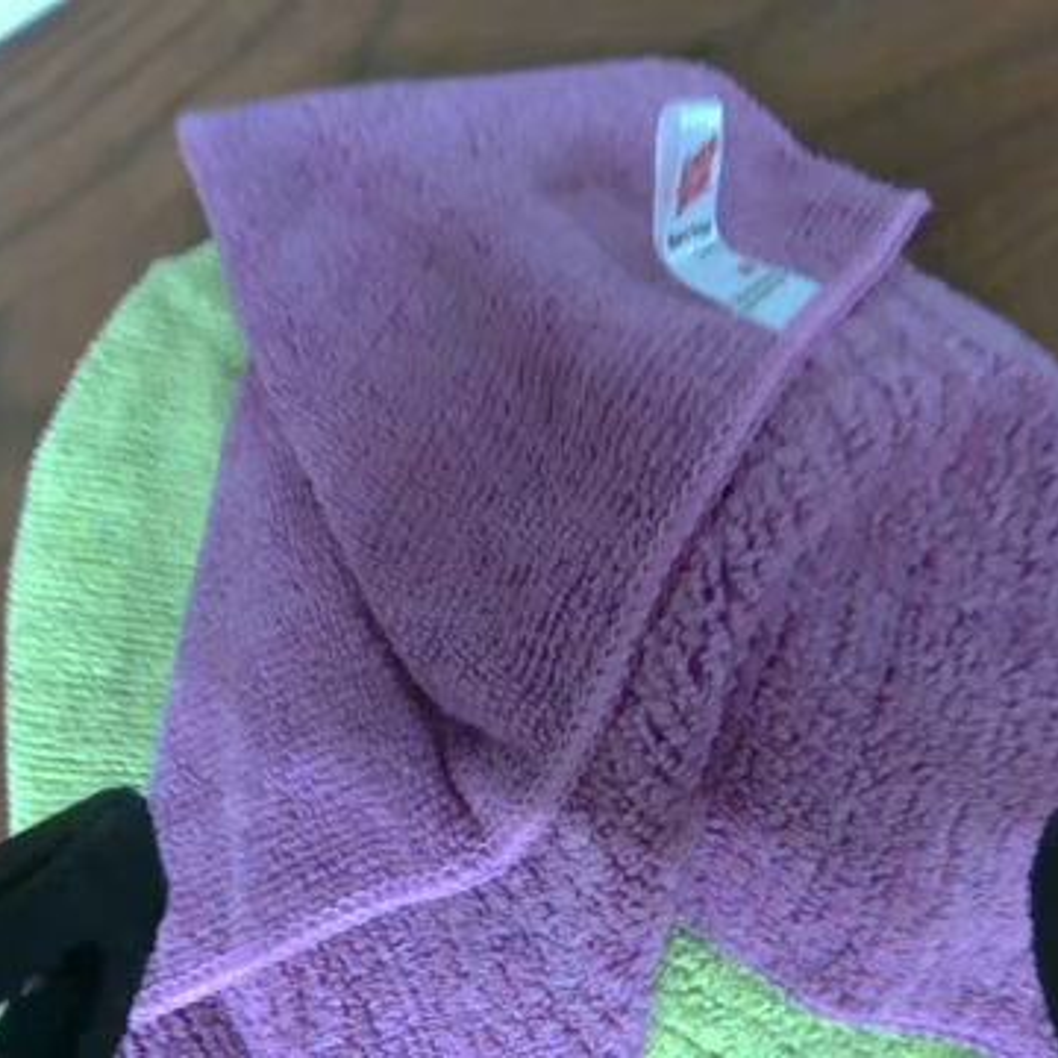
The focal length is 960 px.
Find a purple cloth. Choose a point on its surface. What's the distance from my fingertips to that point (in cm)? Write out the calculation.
Where the fingertips would meet: at (586, 875), depth ~ 9.5 cm
Purple cloth: at (703, 603), depth ~ 11.9 cm
Ahead = object depth - fingertip depth = 11.9 - 9.5 = 2.4 cm
Right of the fingertips ~ 1.5 cm
Down from the fingertips ~ -2.5 cm
Distance = sqrt(ahead**2 + right**2 + down**2) = sqrt(2.4**2 + 1.5**2 + (-2.5)**2) = 3.8 cm
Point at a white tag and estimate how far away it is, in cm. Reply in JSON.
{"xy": [762, 292], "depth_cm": 13.6}
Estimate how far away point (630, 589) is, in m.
0.12
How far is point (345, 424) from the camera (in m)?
0.14
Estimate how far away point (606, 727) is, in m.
0.12
